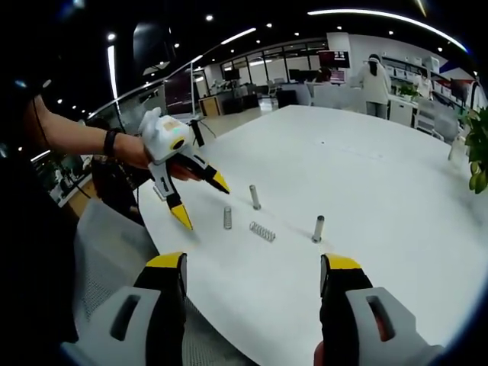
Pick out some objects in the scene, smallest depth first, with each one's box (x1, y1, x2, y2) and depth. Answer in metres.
- metal bolt: [312, 215, 325, 243]; 0.239 m
- metal spring: [249, 221, 276, 242]; 0.279 m
- metal spring: [223, 206, 232, 230]; 0.324 m
- metal bolt: [249, 185, 262, 210]; 0.331 m
- black monitor: [300, 70, 318, 82]; 4.088 m
- black monitor: [289, 69, 301, 81]; 4.143 m
- black monitor: [224, 69, 240, 81]; 4.293 m
- gray mesh chair: [267, 80, 278, 101]; 4.823 m

